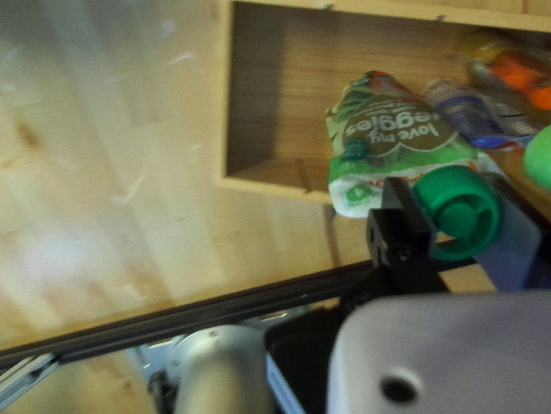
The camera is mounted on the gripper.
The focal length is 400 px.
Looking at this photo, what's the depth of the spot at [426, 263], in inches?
4.7 inches
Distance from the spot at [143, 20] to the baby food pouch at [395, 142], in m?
0.206 meters
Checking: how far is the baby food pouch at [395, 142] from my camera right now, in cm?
18.9 centimeters
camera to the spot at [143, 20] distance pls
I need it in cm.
28.6 centimeters
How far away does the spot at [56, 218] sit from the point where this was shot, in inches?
13.9 inches
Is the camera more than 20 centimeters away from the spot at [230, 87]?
yes
